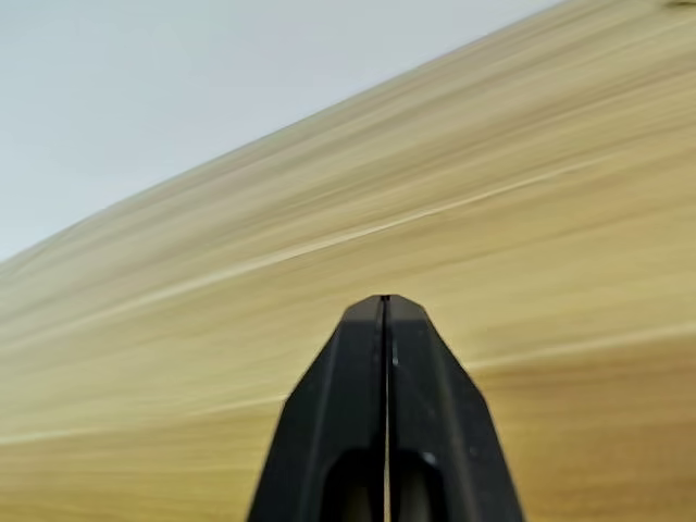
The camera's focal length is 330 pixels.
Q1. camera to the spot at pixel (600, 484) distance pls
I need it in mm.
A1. 94 millimeters.

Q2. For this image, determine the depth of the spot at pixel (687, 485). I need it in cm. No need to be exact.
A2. 9 centimeters.

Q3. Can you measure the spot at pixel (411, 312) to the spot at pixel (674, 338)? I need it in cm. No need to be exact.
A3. 11 centimeters.

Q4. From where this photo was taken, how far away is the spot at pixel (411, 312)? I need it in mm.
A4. 79 millimeters.

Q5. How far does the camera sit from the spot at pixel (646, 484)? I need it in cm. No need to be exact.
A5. 9 centimeters.

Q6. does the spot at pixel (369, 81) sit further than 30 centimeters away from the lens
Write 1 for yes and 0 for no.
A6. 1

